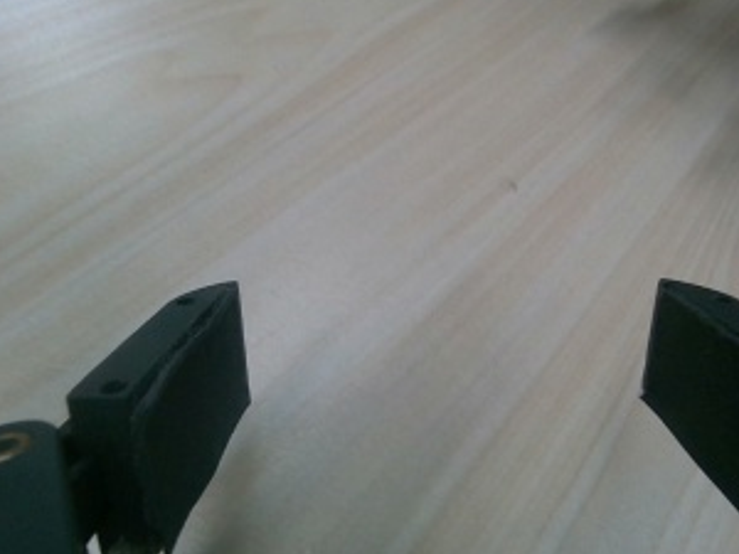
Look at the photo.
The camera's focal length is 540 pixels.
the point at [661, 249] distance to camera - 176 millimetres
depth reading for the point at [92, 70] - 167 millimetres
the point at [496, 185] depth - 175 millimetres
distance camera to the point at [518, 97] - 199 millimetres
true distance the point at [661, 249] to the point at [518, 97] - 76 millimetres
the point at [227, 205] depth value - 152 millimetres
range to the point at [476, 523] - 123 millimetres
